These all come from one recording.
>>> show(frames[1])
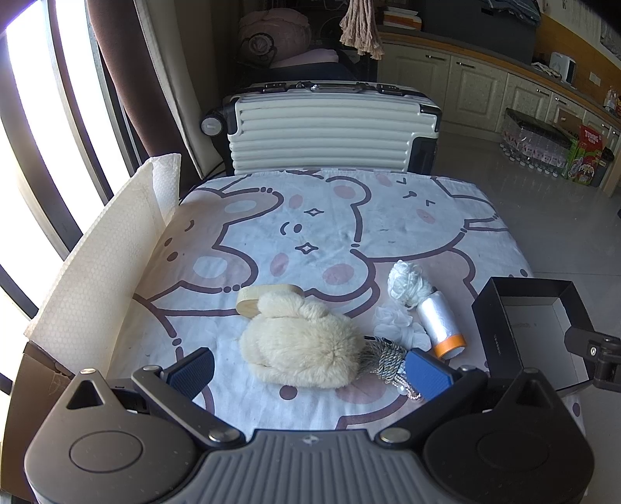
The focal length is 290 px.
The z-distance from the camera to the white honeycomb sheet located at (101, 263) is 34.6cm.
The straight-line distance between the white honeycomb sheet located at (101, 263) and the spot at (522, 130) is 162.9cm.
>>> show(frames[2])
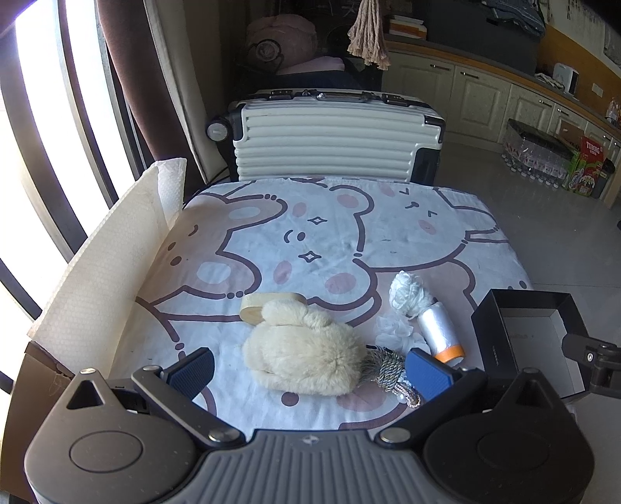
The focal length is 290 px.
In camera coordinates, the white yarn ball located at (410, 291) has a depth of 37.3cm.
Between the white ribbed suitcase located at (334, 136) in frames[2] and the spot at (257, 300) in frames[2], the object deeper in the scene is the white ribbed suitcase located at (334, 136) in frames[2].
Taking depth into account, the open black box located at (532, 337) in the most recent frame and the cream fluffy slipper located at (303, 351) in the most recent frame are 38.0cm apart.
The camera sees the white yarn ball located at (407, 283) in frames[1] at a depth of 36.8cm.
